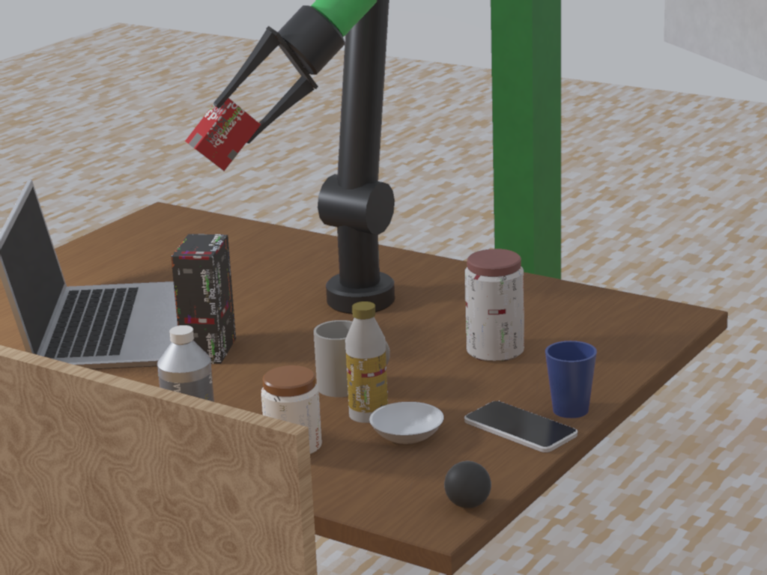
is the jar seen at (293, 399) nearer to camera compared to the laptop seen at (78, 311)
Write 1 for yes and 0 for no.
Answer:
1
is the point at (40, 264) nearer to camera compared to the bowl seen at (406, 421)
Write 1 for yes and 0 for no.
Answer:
0
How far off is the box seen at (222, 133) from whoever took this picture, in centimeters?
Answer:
230 centimeters
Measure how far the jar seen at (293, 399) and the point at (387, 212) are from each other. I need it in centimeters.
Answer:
53 centimeters
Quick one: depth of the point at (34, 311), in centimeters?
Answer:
253 centimeters
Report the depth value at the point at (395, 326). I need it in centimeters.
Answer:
258 centimeters
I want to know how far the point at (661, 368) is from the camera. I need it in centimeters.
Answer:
241 centimeters
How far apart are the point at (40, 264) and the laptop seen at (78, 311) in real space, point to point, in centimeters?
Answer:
9 centimeters
